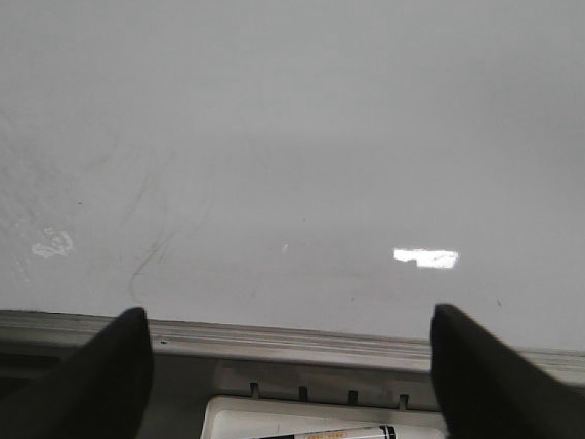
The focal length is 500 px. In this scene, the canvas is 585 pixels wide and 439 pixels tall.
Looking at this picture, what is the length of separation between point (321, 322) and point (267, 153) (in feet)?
0.340

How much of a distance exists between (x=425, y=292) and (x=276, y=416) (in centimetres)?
20.1

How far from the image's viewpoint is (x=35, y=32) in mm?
308

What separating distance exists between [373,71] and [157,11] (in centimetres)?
13.4

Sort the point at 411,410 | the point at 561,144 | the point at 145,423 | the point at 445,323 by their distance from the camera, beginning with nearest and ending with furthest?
the point at 445,323 → the point at 561,144 → the point at 411,410 → the point at 145,423

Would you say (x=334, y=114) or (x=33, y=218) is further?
(x=33, y=218)

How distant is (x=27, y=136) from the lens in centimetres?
31.2

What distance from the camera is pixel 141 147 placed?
30.3cm

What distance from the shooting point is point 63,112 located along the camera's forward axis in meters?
0.308

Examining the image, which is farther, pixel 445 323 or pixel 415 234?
pixel 415 234

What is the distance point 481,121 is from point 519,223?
0.060 m

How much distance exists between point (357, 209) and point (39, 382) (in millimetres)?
223

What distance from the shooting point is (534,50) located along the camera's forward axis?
0.901 ft

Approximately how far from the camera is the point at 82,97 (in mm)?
307

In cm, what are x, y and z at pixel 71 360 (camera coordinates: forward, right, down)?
(9.0, -3.9, 2.5)

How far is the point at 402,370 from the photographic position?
0.285 meters

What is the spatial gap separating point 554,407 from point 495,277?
0.218m

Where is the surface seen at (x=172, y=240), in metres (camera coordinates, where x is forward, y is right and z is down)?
(0.303, -0.072, 0.013)

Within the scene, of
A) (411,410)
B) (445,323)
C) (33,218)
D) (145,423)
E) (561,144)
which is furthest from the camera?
(145,423)

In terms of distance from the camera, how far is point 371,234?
0.947 ft

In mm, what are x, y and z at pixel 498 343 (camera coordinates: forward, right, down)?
(97, 39, 24)

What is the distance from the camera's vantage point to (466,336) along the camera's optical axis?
0.099 m

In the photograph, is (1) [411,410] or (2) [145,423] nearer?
(1) [411,410]
